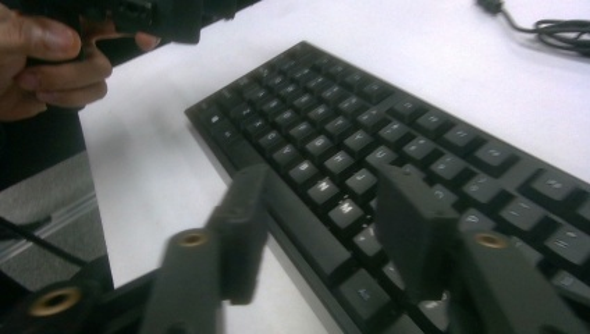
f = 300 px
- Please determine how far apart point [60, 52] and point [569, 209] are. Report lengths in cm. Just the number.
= 25.3
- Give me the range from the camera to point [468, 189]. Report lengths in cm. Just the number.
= 14.2
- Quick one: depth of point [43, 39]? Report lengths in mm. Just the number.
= 152
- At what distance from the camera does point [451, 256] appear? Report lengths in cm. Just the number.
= 6.9
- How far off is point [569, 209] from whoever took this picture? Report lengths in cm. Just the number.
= 12.7
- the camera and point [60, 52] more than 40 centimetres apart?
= No.
